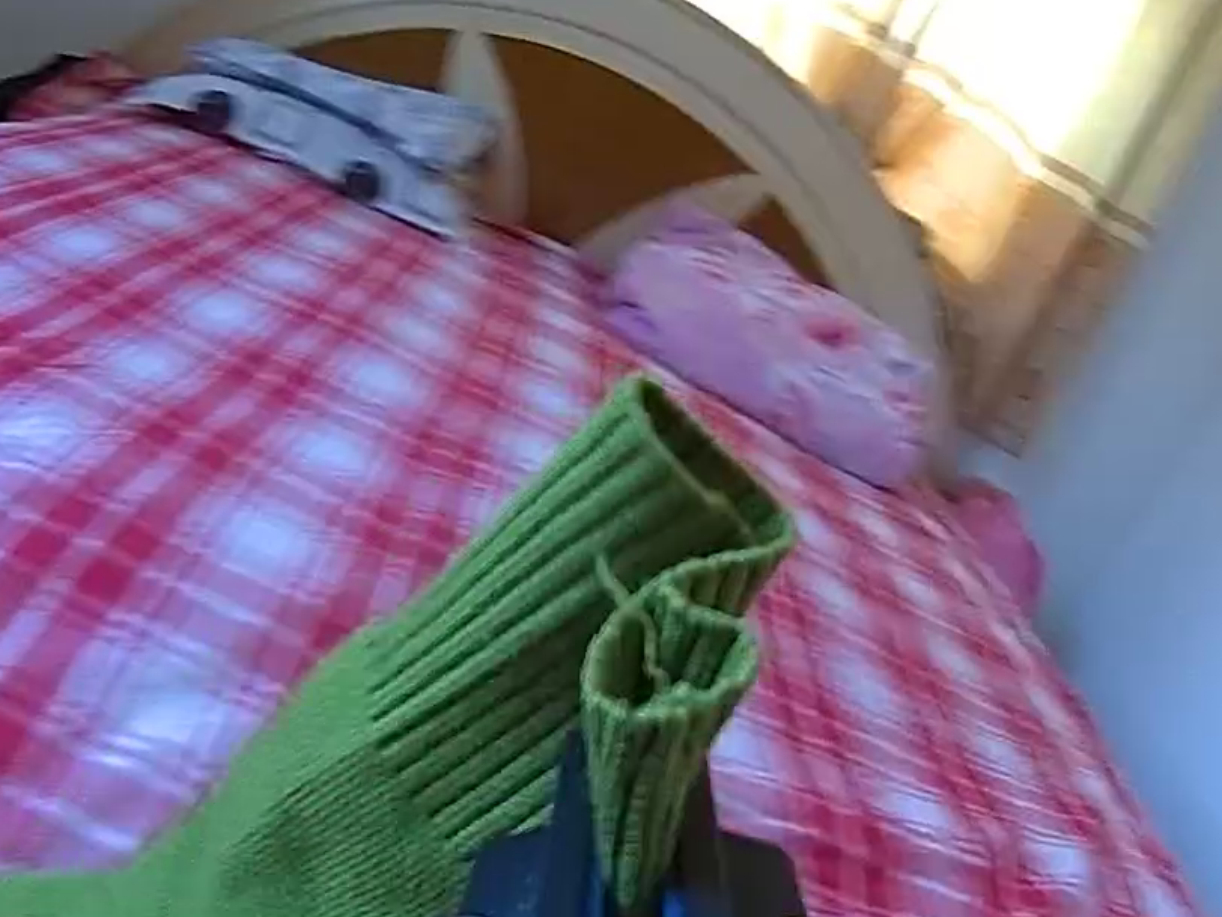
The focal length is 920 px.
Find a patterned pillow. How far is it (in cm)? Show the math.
Location: (700, 300)
Edge pixels: (623, 253), (929, 427)
Span in the image = √((929 - 623)² + (427 - 253)²) = 352 px
Physical span ≈ 58.7 cm
Distance = focal length × physical span / span in the image = 920 × 58.7 / 352 = 153.4 cm
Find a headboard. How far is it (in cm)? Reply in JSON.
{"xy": [625, 95], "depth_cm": 159.1}
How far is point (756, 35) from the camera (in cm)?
159.7
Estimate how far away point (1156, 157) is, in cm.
168.9
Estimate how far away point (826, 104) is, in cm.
164.9
